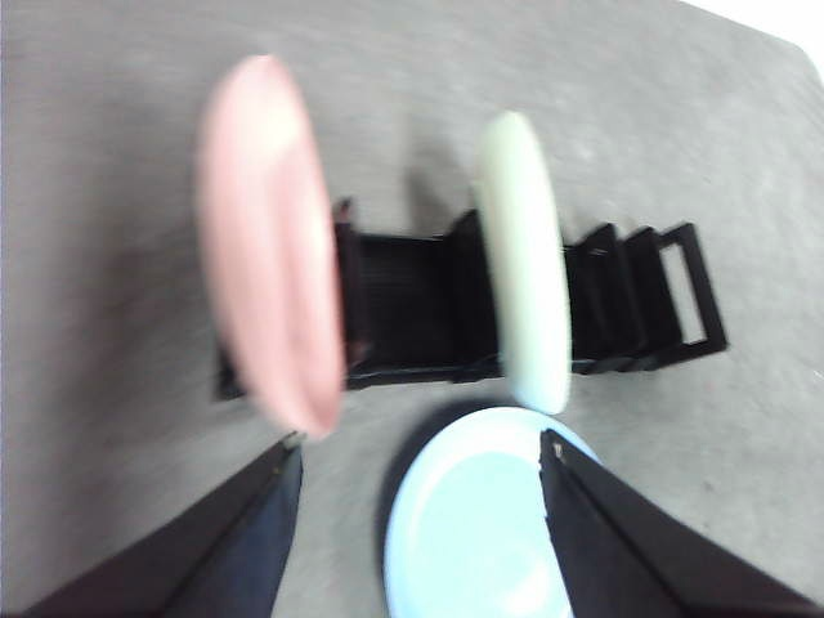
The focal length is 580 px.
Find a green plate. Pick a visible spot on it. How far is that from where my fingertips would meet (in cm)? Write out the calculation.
Where the fingertips would meet: at (426, 450), depth ~ 12.3 cm
Green plate: at (527, 251), depth ~ 31.0 cm
Ahead = object depth - fingertip depth = 31.0 - 12.3 = 18.7 cm
Right of the fingertips ~ 5.5 cm
Down from the fingertips ~ -6.1 cm
Straight-line distance = sqrt(ahead**2 + right**2 + down**2) = sqrt(18.7**2 + 5.5**2 + (-6.1)**2) = 20.4 cm
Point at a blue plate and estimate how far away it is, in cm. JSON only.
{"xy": [477, 516], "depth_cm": 41.8}
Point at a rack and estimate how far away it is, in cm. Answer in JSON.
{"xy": [401, 303], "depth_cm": 44.4}
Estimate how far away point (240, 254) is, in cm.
23.4
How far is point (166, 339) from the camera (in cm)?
36.9
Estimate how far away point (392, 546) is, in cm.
37.6
